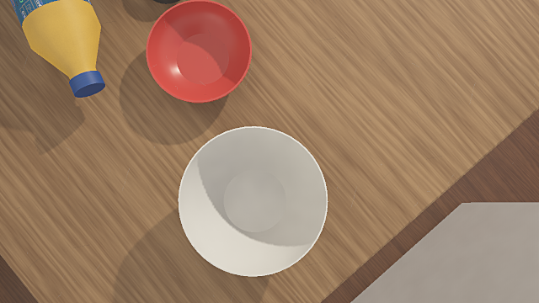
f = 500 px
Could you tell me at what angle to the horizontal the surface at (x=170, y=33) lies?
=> Approx. 42 degrees
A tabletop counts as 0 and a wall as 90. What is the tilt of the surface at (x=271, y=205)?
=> Approx. 0 degrees
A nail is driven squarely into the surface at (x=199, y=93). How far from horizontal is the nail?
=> Approx. 51 degrees
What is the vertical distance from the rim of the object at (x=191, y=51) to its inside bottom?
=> Approx. 2.9 cm
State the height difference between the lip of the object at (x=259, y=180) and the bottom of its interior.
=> Approx. 6.5 cm
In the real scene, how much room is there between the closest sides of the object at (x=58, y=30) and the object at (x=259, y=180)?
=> Approx. 12.0 cm
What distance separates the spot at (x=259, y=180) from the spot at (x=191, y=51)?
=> Approx. 14.9 cm
